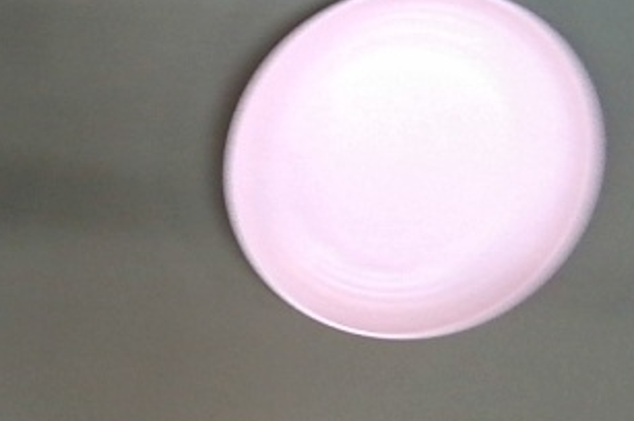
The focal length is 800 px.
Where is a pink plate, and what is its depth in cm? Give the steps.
Pixel: (414, 162)
Edges: (226, 160), (601, 160)
Apparent size = 601 - 226 = 375 px
Physical size ≈ 20.3 cm
Distance from the camera = focal length · physical size / apparent size = 800 · 20.3 / 375 = 43.3 cm
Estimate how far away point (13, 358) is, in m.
0.498
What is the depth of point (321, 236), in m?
0.457
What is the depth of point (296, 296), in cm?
45.6
